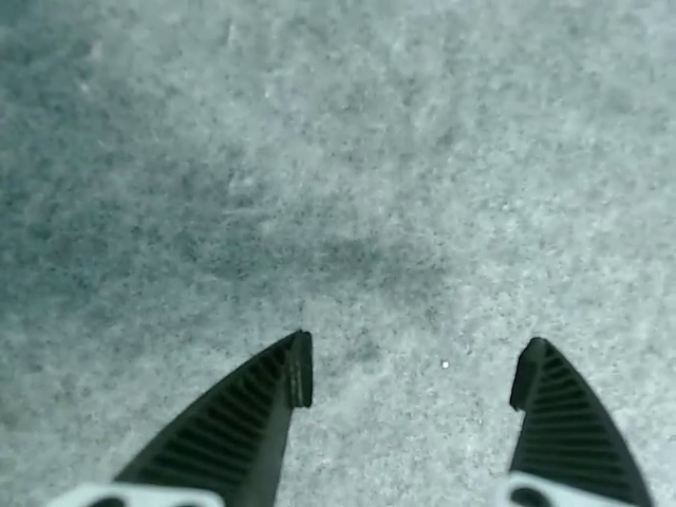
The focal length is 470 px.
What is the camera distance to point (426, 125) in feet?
0.462

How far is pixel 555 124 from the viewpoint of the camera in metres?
0.143

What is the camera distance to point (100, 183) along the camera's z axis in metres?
0.140

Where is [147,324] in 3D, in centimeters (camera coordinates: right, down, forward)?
(-6.3, 2.2, 14.9)

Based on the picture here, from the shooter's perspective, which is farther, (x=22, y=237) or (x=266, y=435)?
(x=22, y=237)

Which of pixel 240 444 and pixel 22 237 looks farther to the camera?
pixel 22 237

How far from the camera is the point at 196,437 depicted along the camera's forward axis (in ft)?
0.285

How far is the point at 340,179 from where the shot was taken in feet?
0.468

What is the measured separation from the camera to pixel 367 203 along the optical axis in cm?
14.4

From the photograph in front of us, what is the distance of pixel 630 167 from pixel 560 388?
0.083 m

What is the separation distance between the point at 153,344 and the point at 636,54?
17.1 cm

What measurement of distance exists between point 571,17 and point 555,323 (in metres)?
0.093

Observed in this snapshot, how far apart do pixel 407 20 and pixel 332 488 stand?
150mm

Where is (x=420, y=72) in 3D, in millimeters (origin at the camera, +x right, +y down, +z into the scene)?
(21, -53, 139)

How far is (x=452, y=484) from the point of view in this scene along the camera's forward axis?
6.44 inches

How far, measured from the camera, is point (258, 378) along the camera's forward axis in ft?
0.344

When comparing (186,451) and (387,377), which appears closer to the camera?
(186,451)

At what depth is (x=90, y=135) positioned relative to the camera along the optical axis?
0.137 meters

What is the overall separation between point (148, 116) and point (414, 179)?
3.12 inches

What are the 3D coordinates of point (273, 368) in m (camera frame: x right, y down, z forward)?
(-0.018, 0.026, 0.109)

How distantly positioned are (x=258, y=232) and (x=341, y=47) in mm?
59
